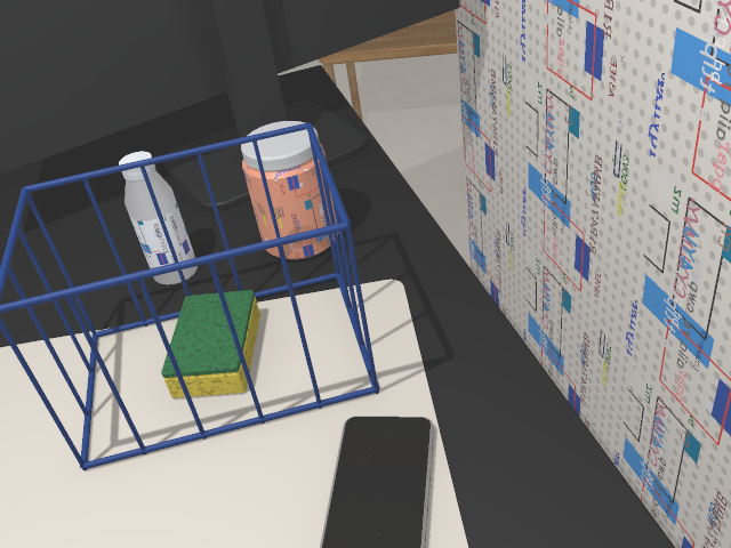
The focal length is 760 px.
1. Is the spot at (103, 153) farther from the camera than the jar located at (287, 190)? Reply YES or NO.
YES
2. Give me the range from the camera to the bottle located at (150, 219). (Unit: centimeters)
The camera is 70.6cm from the bottle located at (150, 219).
3. What is the distance between the camera and the spot at (377, 219)? (Unit: centimeters)
Roughly 79.5cm from the viewpoint.
4. The monitor located at (173, 66) is how far from the camera? (Unit: centimeters)
The monitor located at (173, 66) sits about 82.3cm away.
5. Does the spot at (334, 482) lie farther from the camera than the sponge located at (213, 345)? Reply YES or NO.
NO
6. Range to the spot at (211, 219)? (Unit: centimeters)
Its depth is about 83.8cm.
7. Nearer to camera: the spot at (354, 134), or the spot at (348, 55)?
The spot at (354, 134), I think.
8. Report the depth value at the spot at (25, 5). (Unit: centimeters)
Looks like 71.9cm.
